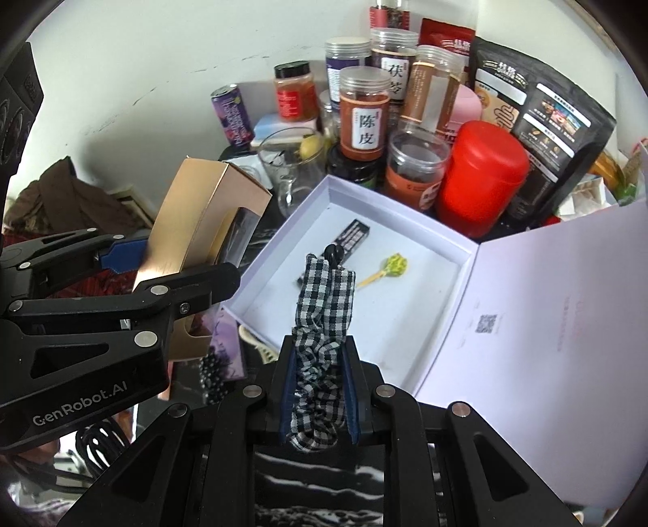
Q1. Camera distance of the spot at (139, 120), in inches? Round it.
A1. The camera is 16 in from the spot at (139, 120).

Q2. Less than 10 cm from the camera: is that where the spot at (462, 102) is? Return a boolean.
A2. false

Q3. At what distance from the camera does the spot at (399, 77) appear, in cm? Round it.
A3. The depth is 22 cm.

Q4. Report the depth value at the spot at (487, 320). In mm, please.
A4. 183 mm.

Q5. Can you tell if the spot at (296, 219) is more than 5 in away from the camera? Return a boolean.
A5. true

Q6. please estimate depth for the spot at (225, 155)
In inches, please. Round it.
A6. Roughly 19 in from the viewpoint.

